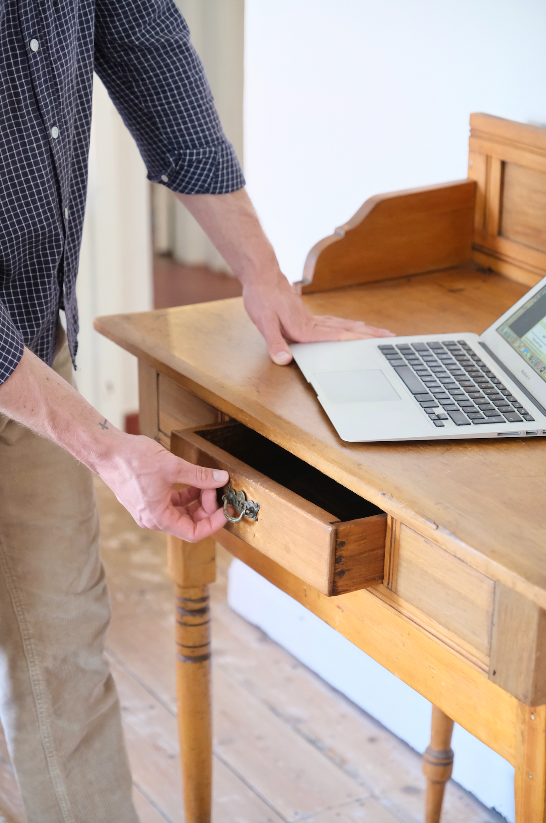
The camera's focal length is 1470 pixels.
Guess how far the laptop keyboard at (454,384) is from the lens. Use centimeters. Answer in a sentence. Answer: The laptop keyboard at (454,384) has a depth from the camera of 177.2 centimeters.
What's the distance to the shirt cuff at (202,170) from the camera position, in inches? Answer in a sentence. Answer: The camera is separated from the shirt cuff at (202,170) by 81.0 inches.
